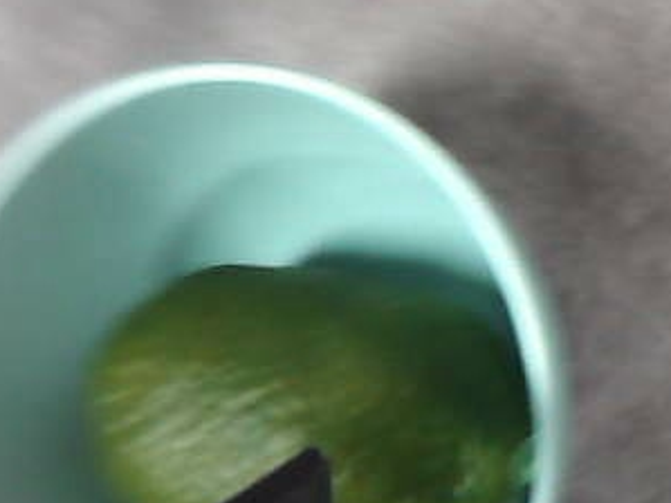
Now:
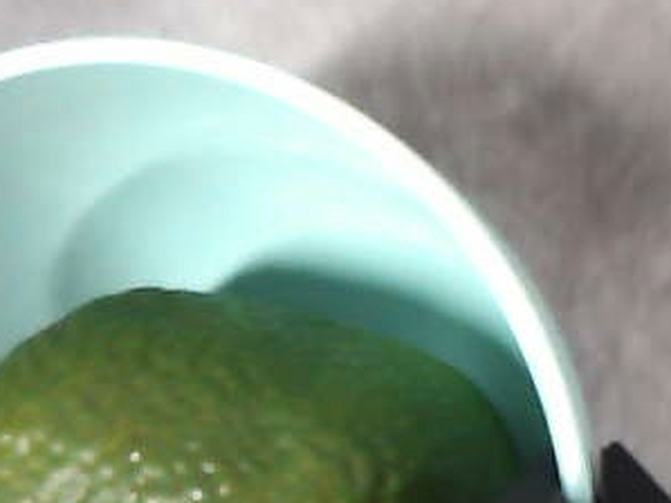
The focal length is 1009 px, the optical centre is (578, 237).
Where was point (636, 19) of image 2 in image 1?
[600, 21]
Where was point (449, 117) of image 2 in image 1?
[459, 111]
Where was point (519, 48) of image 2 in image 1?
[511, 52]
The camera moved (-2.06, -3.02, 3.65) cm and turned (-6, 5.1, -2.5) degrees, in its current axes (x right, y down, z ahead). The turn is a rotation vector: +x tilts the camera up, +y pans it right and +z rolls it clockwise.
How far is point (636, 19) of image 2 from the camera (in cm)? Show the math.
Same point in image 1: (600, 21)
Lens distortion: small
Corrected for the turn = (600, 21) rotated by (6, -5.1, 2.5) degrees = (521, -94)
Parallax in x = 521 - 636 = -115 px
Pixels from centre = 521 - 578 = -57 px
Depth = (focal length * move right - pixels from centre * move ahead) / parallax = (1009 * (-2.06) - (-57) * 3.65) / (-115) = (-2078.54 - (-208.05)) / (-115) = -1870.49 / (-115) = 16.3 cm
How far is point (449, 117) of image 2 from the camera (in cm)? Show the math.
Same point in image 1: (459, 111)
Lens distortion: small
Corrected for the turn = (459, 111) rotated by (6, -5.1, 2.5) degrees = (372, -8)
Parallax in y = -8 - 117 = -125 px
Pixels from centre = -8 - 237 = -245 px
Depth = (focal length * move down - pixels from centre * move ahead) / parallax = (1009 * (-3.02) - (-245) * 3.65) / (-125) = (-3047.18 - (-894.25)) / (-125) = -2152.93 / (-125) = 17.2 cm
